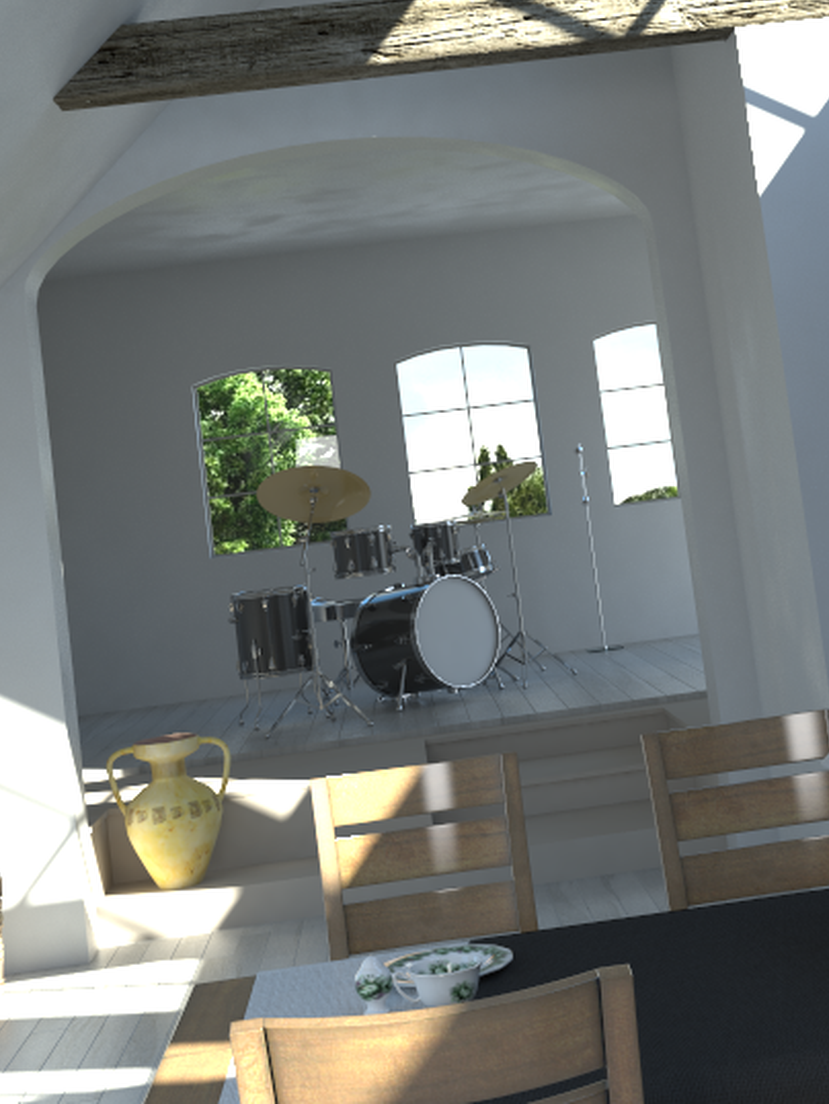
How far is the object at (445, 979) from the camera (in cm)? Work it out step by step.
Edges: (395, 975), (482, 966)
Actual size ≈ 14.2 cm
Size in pixels = √((482 - 395)² + (975 - 966)²) = 87 px
Focal length ≈ 1820 px
Depth = focal length · actual size / size in pixels = 1820 · 14.2 / 87 = 297.1 cm
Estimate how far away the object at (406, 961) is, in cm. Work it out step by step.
Edges: (390, 976), (510, 949)
Actual size ≈ 21.8 cm
Size in pixels = √((510 - 390)² + (976 - 949)²) = 123 px
Depth = focal length · actual size / size in pixels = 1820 · 21.8 / 123 = 322.6 cm
